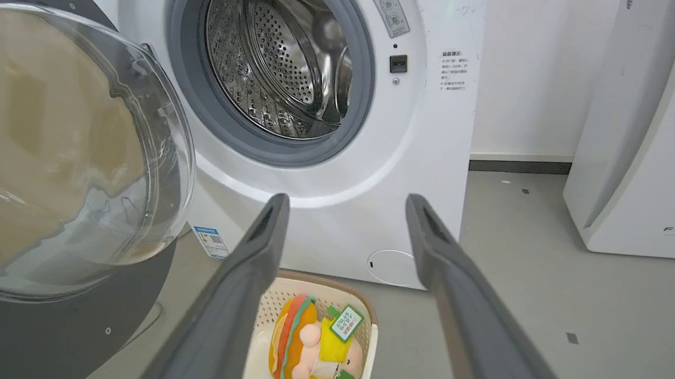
Question: How far does the camera sit from point (x=574, y=334), in cm? Roughly is fine.
Answer: Around 52 cm.

Question: In this picture, how far from the camera is point (x=560, y=64), in cm? Roughly is fine.
Answer: Around 70 cm.

Question: Taking depth into account, what's the distance between point (x=282, y=53) and point (x=574, y=334), in cm? Roughly is fine.
Answer: Around 87 cm.

Question: Compared to point (x=597, y=221), how much farther from the lens is point (x=282, y=53), in cm? Roughly is fine.
Answer: Around 15 cm.

Question: Find the distance between point (x=527, y=188) and the camera. Answer in cm. Roughly is fine.
Answer: Around 85 cm.

